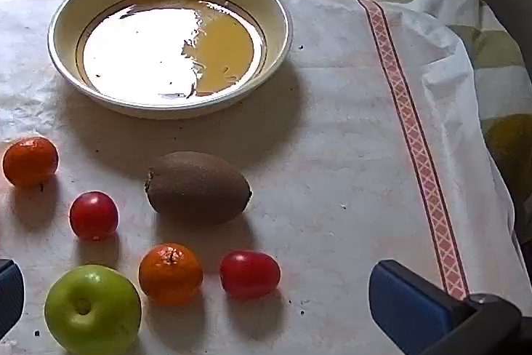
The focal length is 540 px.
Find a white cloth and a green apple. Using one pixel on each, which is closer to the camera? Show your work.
White cloth: pixel (330, 156), depth: about 38.9 cm
Green apple: pixel (94, 312), depth: about 27.0 cm
Compare the depths: 27.0 < 38.9
Answer: green apple
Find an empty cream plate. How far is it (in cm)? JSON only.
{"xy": [68, 32], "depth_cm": 45.2}
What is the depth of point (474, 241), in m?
0.327
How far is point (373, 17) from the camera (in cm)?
48.2
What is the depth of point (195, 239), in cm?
34.7
